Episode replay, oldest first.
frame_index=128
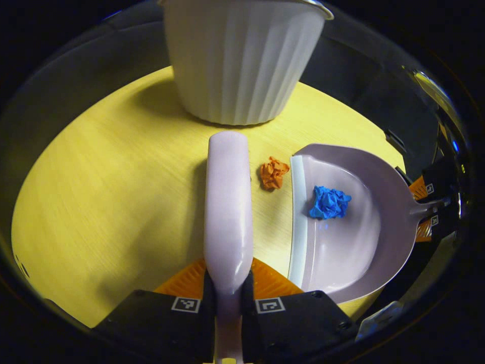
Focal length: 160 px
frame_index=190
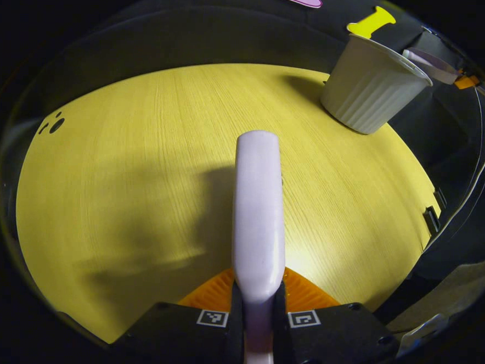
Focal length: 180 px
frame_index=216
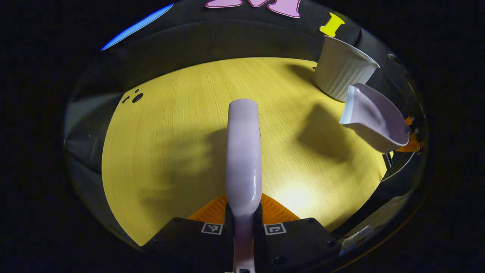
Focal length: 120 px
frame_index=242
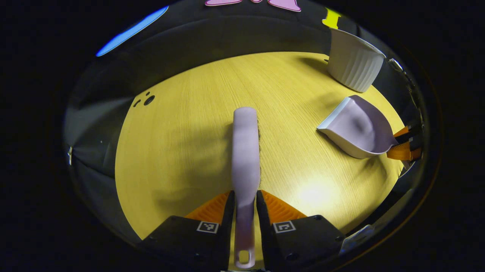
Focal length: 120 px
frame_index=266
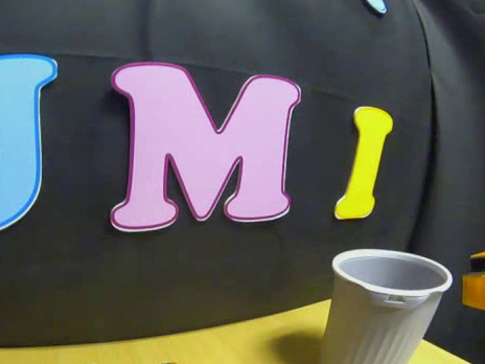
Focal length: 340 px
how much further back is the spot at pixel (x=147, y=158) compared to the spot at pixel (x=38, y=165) 9.3 cm
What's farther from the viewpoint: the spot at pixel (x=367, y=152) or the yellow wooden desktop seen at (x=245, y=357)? the spot at pixel (x=367, y=152)
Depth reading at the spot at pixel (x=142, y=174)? 49.3 cm
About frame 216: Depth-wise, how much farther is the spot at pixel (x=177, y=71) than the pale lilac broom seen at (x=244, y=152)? 22.6 cm
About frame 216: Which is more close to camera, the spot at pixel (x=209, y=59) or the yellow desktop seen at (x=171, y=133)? the yellow desktop seen at (x=171, y=133)
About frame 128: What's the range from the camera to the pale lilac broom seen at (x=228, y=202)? 12.3 cm
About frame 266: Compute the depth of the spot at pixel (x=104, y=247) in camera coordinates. 49.1 cm
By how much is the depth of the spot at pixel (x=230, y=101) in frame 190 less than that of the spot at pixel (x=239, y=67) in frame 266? 25.1 cm
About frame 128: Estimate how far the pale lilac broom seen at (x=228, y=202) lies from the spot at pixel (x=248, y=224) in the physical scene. 2.5 cm
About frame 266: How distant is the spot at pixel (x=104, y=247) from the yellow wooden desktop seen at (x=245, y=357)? 38.2 cm
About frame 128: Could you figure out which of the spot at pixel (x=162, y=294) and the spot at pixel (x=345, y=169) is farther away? the spot at pixel (x=345, y=169)
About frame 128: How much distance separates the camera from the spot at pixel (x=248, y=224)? 11.9 cm
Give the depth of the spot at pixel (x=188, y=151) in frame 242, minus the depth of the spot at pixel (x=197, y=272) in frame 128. 9.3 cm
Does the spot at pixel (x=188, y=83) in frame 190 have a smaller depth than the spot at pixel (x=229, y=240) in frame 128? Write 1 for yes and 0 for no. 0
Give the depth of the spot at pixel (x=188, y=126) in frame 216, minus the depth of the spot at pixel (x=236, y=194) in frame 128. 9.9 cm
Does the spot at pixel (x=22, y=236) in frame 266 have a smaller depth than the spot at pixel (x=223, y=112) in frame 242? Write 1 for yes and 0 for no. 0
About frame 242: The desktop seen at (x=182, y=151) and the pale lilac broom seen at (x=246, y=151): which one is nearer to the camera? the pale lilac broom
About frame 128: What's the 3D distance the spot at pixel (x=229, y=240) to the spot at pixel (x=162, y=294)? 6.4 cm
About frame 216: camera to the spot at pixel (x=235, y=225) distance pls 9.2 cm
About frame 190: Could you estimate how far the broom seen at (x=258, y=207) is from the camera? 11.9 cm
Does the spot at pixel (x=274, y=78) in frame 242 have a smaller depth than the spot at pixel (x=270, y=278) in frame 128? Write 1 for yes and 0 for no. 0
